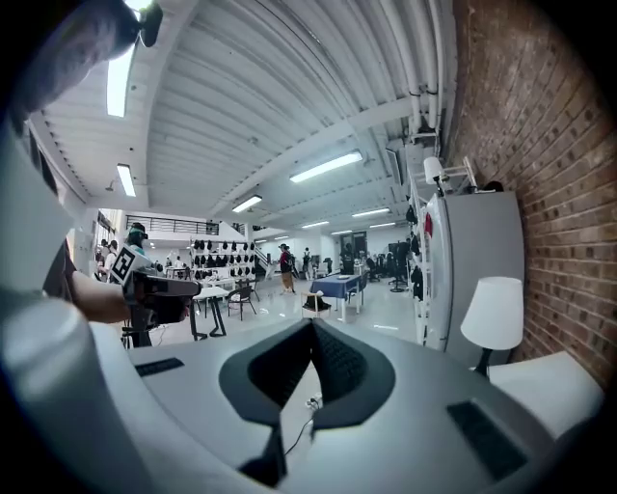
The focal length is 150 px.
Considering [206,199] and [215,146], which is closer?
[215,146]

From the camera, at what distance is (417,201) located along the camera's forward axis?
3.697 ft

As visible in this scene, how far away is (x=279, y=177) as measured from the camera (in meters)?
2.851

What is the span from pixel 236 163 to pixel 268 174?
2.040 feet

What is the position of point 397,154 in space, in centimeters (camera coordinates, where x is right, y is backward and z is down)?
(127.1, -176.5, -138.6)

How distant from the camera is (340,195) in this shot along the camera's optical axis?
3.827m

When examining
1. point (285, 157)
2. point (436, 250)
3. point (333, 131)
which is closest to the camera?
point (436, 250)

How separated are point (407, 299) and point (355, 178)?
317.1cm

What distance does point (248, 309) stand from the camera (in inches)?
127.78

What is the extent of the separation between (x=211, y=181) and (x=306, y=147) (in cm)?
220.5

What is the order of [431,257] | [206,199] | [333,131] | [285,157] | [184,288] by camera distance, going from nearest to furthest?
[184,288], [431,257], [333,131], [285,157], [206,199]

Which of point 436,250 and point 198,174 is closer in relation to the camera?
point 436,250

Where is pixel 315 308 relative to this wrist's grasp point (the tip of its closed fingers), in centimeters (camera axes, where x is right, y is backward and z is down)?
(6.2, -190.7, 81.2)

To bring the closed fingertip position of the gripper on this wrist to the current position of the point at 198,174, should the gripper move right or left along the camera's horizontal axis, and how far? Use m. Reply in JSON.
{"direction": "left", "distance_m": 2.218}

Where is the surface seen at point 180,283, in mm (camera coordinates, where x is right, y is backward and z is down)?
(-225, -197, 60)

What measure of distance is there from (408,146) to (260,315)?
154.02 inches

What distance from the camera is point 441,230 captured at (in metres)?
0.658

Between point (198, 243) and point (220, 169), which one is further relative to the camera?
point (198, 243)

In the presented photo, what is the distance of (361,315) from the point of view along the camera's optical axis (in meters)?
2.645

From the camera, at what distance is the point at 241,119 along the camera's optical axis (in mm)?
1351

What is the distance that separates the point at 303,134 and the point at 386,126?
3.853 feet

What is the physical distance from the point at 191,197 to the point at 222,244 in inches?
63.91

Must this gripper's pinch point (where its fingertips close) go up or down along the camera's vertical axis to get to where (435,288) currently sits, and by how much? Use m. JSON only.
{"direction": "down", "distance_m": 0.242}

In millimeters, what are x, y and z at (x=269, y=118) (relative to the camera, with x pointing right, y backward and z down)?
(-525, -1415, -1610)

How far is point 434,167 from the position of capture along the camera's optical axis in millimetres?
783

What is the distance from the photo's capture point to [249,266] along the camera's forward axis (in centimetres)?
472.5

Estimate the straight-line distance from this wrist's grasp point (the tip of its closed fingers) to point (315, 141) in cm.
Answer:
224.9
